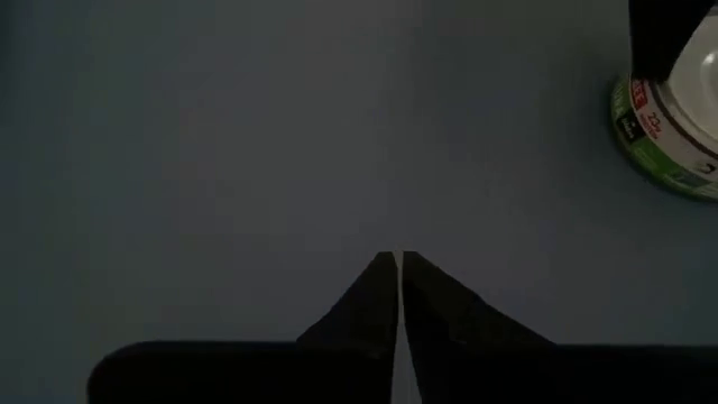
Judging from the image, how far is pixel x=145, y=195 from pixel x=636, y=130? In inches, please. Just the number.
9.0
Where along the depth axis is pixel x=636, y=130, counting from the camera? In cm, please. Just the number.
16.6
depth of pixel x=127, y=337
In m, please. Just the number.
0.151
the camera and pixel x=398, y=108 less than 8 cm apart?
Nope
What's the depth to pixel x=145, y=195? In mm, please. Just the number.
170
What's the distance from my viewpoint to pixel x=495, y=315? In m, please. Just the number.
0.067
